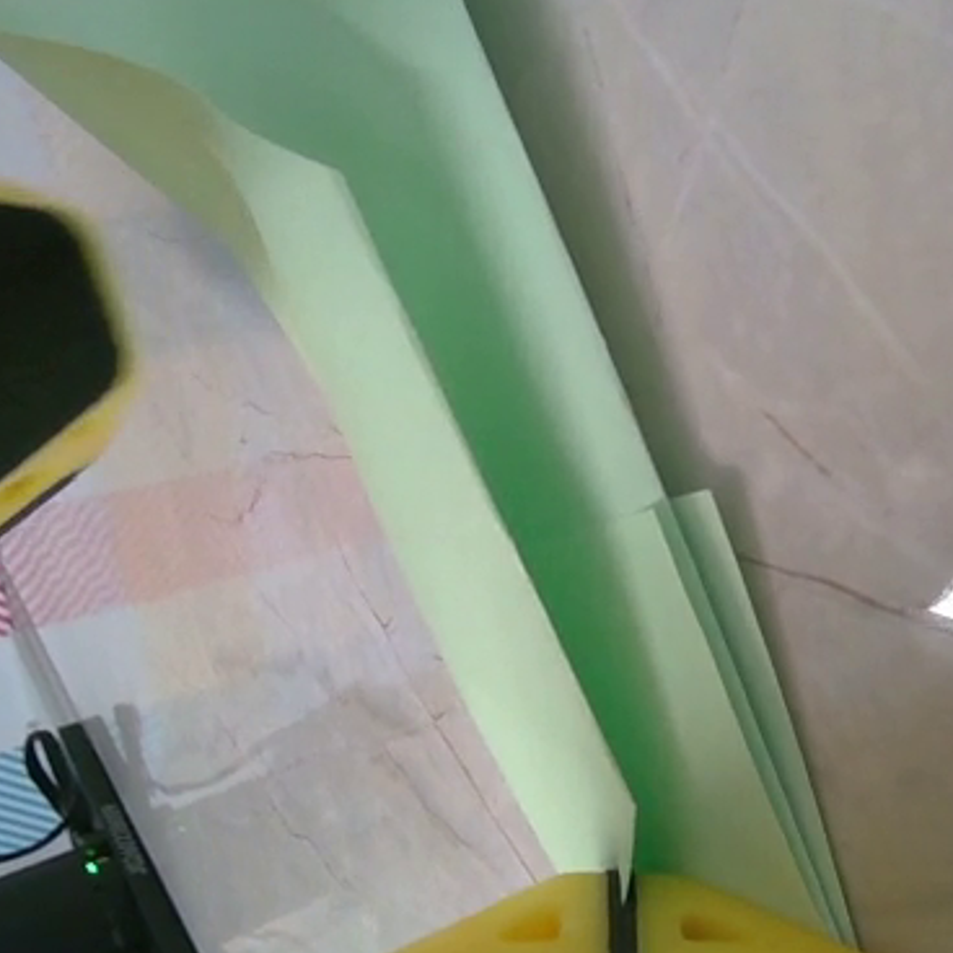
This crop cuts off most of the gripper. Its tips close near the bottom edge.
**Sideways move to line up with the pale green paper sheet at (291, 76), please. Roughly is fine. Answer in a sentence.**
Relative to the jaws, the side-to-side position of the pale green paper sheet at (291, 76) is 3 centimeters left.

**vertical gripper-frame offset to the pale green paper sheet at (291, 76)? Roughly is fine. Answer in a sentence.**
The TCP, moving up or down in the tool frame to center on the pale green paper sheet at (291, 76), needs to go 7 centimeters up.

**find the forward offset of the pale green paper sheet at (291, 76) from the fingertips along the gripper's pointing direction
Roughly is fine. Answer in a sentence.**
In the gripper's forward direction, the gap from the tips to the pale green paper sheet at (291, 76) measures 4 centimeters.

